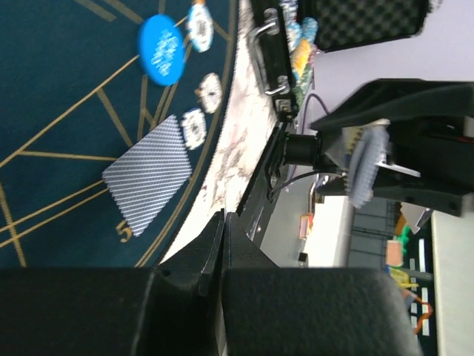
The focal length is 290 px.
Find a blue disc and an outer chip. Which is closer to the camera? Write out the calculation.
Blue disc: at (160, 40), depth ≈ 21.7 cm
Outer chip: at (193, 124), depth ≈ 27.9 cm
Depths: 21.7 < 27.9
Answer: blue disc
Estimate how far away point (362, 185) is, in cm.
22.9
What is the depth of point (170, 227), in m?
0.267
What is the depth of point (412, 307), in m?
2.338
